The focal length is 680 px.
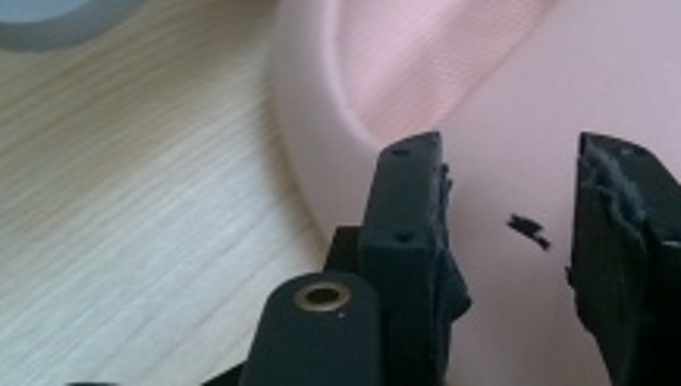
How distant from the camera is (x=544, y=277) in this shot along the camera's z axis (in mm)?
125

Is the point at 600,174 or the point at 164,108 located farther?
the point at 164,108

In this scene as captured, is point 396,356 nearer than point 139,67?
Yes

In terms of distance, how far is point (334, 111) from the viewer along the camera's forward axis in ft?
0.49

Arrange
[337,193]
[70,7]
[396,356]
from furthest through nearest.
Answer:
[70,7], [337,193], [396,356]

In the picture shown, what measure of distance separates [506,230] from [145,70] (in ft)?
0.34

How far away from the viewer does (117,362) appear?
0.516 ft

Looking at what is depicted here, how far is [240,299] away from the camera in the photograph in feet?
0.55

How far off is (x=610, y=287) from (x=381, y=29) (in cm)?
10.8

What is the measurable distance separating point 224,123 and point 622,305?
124mm

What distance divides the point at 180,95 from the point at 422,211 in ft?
0.38

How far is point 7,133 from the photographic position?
172mm

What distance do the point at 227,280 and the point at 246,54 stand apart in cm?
6.3

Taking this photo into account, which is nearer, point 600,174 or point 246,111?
point 600,174

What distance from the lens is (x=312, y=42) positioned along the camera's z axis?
0.15 m

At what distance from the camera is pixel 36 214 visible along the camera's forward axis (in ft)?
0.55

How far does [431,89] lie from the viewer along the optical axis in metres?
0.18

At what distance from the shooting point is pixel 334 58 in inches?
5.99

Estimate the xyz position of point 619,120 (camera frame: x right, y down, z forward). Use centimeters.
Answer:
(5.5, -1.4, 12.9)

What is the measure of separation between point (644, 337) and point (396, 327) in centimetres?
2.9

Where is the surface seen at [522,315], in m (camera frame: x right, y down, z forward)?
(0.036, 0.024, 0.132)

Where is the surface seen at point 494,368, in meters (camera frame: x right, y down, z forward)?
(0.033, 0.038, 0.143)

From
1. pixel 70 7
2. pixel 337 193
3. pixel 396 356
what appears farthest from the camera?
pixel 70 7
